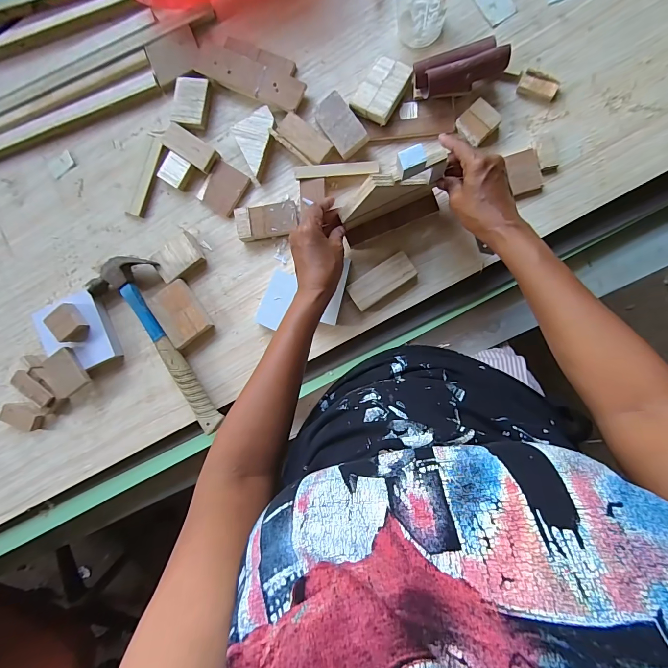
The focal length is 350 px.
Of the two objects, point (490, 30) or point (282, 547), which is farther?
point (490, 30)

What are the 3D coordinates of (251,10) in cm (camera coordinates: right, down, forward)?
(-11.7, -45.7, 49.2)

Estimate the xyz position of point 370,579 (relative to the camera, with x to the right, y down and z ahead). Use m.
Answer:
(0.016, 0.105, 0.149)

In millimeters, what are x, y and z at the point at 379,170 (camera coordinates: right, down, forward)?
(62, -222, 471)

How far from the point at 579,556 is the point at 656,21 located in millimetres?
622

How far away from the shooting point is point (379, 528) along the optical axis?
17.5 centimetres

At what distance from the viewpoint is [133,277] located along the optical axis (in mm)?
513

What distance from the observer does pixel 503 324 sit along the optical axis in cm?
50.9

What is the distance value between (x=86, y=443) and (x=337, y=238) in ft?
1.594

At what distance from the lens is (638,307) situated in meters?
1.141

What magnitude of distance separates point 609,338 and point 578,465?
0.561 feet

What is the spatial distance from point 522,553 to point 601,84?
0.556m

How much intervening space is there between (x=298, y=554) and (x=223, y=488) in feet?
0.467

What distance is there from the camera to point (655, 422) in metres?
0.260

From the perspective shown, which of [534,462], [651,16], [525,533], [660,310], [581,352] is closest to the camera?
[525,533]

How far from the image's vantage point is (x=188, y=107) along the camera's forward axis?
49.2 centimetres

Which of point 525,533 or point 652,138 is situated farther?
point 652,138

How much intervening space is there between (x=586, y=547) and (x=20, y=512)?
73.7 cm

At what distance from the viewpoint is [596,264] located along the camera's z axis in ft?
1.612

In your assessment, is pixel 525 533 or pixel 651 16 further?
pixel 651 16

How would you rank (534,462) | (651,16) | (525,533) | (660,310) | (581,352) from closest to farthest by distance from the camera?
(525,533) < (534,462) < (581,352) < (651,16) < (660,310)

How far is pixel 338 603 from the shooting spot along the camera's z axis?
15.6cm

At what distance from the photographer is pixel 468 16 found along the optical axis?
0.452m
